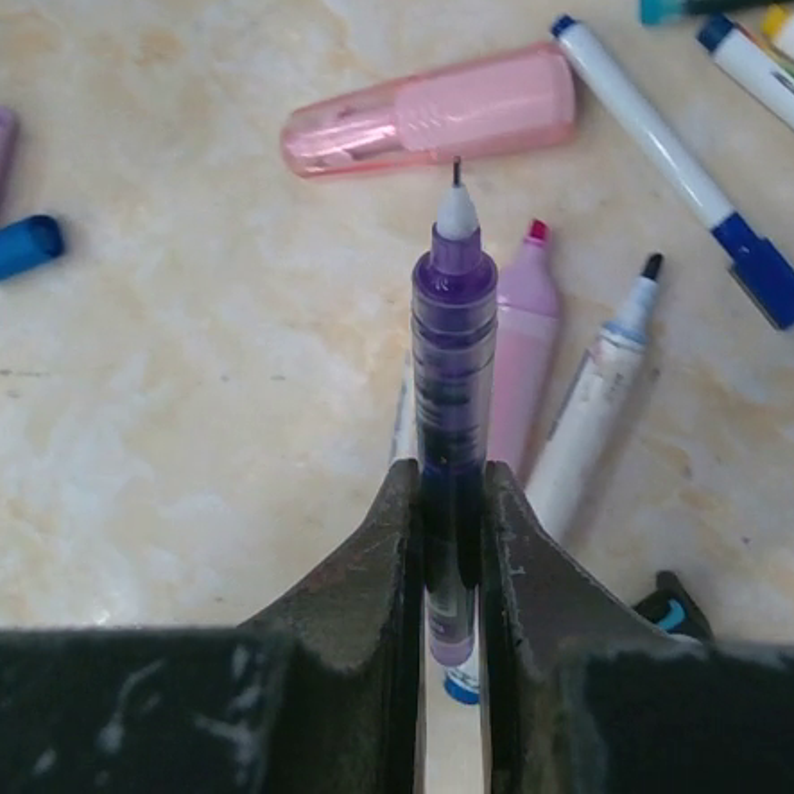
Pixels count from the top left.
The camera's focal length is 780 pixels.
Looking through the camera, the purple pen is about 9 centimeters away.
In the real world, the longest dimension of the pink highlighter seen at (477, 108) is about 8 centimeters.
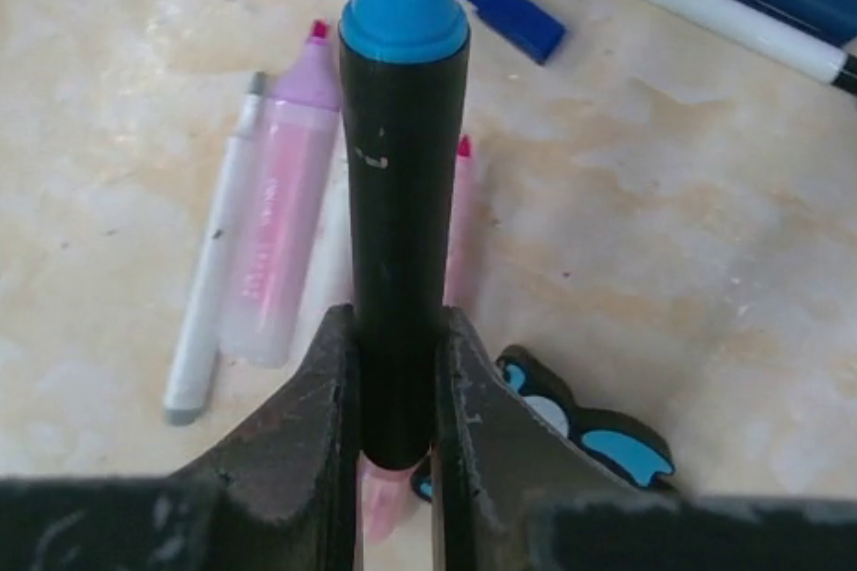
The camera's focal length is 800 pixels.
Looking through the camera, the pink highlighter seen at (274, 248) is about 23 centimeters away.
